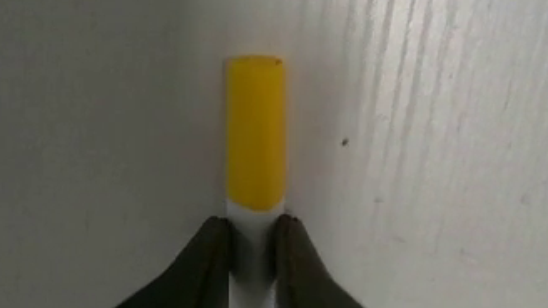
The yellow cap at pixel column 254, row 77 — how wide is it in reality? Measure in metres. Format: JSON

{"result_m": 0.01}

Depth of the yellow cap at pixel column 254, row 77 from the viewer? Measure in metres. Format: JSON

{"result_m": 0.13}

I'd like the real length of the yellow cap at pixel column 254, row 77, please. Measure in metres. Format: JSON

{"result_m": 0.03}

